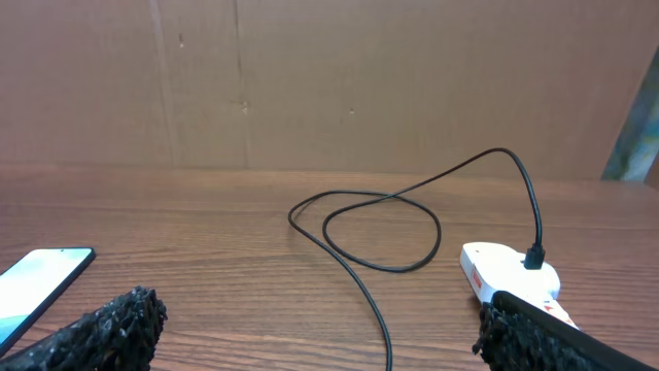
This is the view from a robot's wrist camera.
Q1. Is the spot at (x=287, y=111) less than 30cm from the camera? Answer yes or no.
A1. No.

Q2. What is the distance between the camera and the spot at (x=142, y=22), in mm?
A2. 547mm.

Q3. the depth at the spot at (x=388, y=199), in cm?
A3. 53.7cm.

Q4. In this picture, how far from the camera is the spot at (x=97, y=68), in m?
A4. 0.581m.

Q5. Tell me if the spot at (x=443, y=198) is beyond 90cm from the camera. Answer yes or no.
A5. No.

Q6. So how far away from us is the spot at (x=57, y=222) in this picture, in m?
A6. 0.464m.

